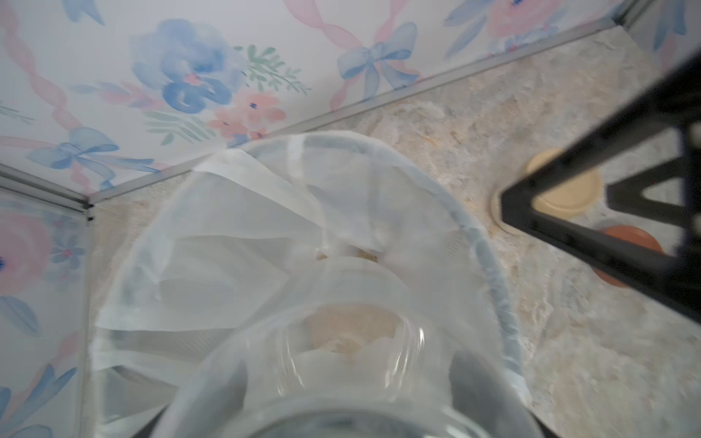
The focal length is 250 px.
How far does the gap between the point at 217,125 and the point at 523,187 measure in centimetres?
52.6

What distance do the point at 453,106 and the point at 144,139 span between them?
1.937 ft

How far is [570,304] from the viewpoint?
35.0 centimetres

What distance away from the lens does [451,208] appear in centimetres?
14.4

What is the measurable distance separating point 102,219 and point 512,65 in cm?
87.5

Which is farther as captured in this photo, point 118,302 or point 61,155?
point 61,155

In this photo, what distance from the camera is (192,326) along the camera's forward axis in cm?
17.2

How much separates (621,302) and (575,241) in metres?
0.399

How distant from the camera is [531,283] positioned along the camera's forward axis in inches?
14.33

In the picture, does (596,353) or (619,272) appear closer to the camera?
(619,272)

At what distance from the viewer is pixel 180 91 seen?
405mm

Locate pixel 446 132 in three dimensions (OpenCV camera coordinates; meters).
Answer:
(0.184, -0.155, 0.448)

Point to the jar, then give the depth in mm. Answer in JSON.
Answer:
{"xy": [341, 383], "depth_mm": 70}

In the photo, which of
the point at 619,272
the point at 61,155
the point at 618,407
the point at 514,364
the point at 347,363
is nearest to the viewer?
the point at 619,272

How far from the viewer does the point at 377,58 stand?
0.444m

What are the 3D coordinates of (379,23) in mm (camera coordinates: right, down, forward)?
(55, -300, 392)

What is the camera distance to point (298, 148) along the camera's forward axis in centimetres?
16.7

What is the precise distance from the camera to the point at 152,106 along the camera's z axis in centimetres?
41.5
